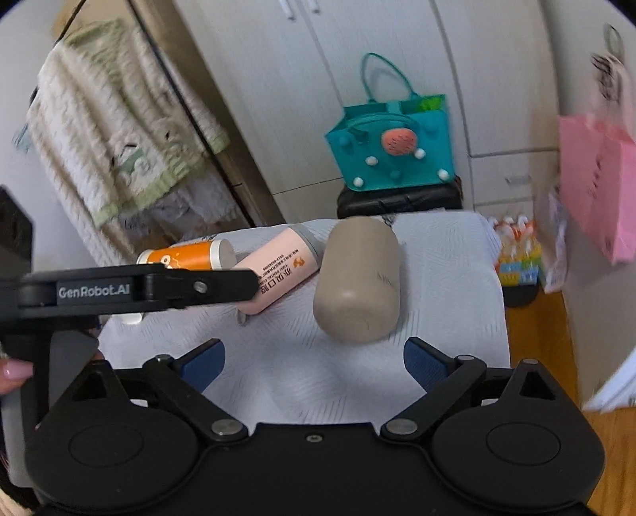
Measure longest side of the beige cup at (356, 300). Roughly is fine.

12 cm.

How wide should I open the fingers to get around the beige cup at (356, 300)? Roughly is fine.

7 cm.

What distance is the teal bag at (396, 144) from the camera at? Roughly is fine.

63 cm.

